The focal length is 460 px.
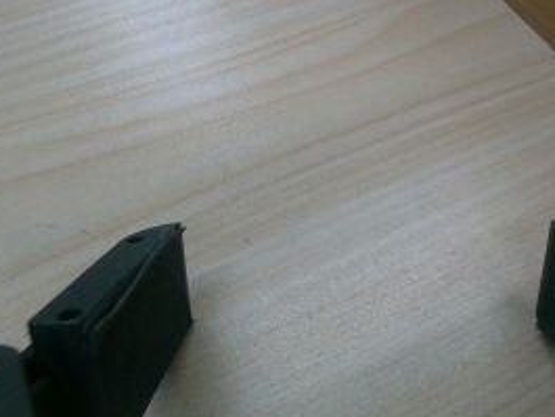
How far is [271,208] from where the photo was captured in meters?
0.118

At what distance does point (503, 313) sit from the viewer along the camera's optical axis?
99 mm

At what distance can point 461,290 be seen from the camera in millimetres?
102

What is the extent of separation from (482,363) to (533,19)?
0.375 feet

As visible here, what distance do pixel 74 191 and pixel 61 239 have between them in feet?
0.046

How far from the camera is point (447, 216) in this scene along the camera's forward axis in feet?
0.368

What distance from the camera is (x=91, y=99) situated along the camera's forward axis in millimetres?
141

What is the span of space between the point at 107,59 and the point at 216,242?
0.075 metres

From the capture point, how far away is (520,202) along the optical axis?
11.2 cm

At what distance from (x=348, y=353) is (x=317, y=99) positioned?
7.4 cm

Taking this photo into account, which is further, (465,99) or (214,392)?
(465,99)

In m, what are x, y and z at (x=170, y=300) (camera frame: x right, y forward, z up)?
(-0.019, 0.083, -0.016)

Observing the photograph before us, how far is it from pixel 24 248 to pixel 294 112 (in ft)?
0.256

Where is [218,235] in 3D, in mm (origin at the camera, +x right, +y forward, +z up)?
(-14, 115, -7)

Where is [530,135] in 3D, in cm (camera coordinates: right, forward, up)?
(7.2, 12.2, 2.1)

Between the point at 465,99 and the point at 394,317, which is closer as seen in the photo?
the point at 394,317

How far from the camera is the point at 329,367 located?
0.317 ft

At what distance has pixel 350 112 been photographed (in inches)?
5.19

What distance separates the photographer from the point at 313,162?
124mm

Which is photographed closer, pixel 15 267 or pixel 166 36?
pixel 15 267

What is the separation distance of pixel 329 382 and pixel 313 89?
8.4 centimetres

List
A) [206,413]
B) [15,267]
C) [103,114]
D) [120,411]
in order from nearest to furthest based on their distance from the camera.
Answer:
[120,411], [206,413], [15,267], [103,114]

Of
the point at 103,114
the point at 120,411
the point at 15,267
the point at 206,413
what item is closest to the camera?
the point at 120,411
